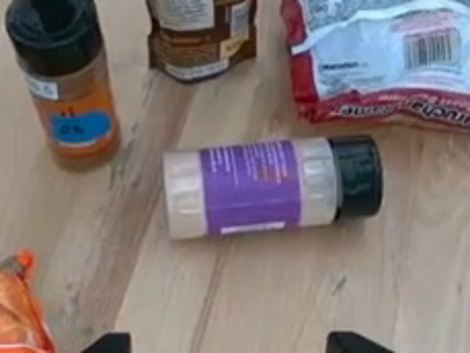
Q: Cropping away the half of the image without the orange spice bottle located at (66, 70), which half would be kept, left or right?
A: left
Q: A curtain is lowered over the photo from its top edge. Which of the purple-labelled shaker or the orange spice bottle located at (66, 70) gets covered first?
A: the orange spice bottle
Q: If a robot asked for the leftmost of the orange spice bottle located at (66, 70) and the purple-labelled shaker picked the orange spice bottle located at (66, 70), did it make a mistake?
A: no
